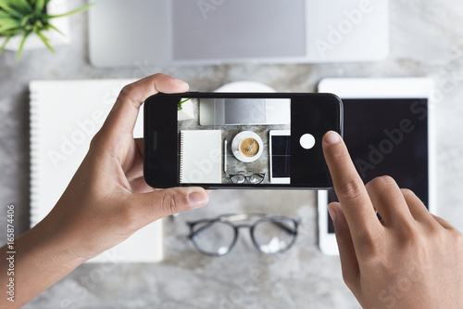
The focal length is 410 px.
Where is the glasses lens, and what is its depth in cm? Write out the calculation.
Pixel: (214, 238)
Edges: (193, 241), (233, 234)
Size in pixels = sqrt((233 - 193)^2 + (241 - 234)^2) = 41 px
Actual size: about 4.6 cm
Depth = focal length * actual size / size in pixels = 410 * 4.6 / 41 = 46.0 cm
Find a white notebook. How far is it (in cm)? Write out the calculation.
Pixel: (70, 147)
Edges: (48, 82), (122, 260)
Size in pixels = sqrt((122 - 48)^2 + (260 - 82)^2) = 193 px
Actual size: about 21.1 cm
Depth = focal length * actual size / size in pixels = 410 * 21.1 / 193 = 44.8 cm
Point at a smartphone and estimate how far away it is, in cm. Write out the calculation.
Pixel: (238, 138)
Edges: (145, 142), (342, 133)
Size in pixels = sqrt((342 - 145)^2 + (142 - 133)^2) = 197 px
Actual size: about 15.6 cm
Depth = focal length * actual size / size in pixels = 410 * 15.6 / 197 = 32.5 cm
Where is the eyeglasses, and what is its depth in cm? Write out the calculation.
Pixel: (228, 233)
Edges: (189, 235), (296, 231)
Size in pixels = sqrt((296 - 189)^2 + (235 - 231)^2) = 107 px
Actual size: about 12.2 cm
Depth = focal length * actual size / size in pixels = 410 * 12.2 / 107 = 46.7 cm
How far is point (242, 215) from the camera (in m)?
0.47
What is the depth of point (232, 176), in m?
0.33
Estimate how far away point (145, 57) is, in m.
0.45
